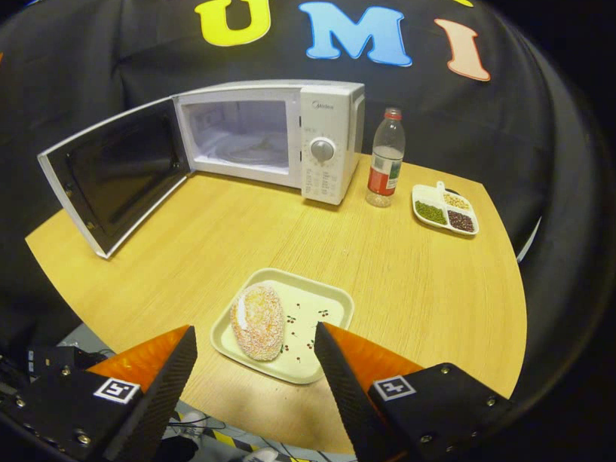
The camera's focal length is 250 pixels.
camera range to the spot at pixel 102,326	0.22 meters
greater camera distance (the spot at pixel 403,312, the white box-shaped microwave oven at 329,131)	the white box-shaped microwave oven at 329,131
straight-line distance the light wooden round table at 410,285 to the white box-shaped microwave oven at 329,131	0.30 meters
